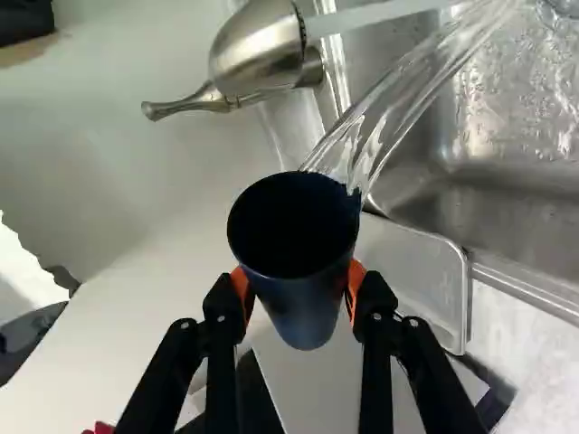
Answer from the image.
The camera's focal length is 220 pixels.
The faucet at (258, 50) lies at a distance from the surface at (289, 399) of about 485 mm.
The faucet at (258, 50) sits 135 mm from the camera.
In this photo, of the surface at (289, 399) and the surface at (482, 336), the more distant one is the surface at (289, 399).
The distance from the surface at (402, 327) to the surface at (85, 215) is 483 mm.
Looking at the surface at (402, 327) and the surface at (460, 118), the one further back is the surface at (460, 118).
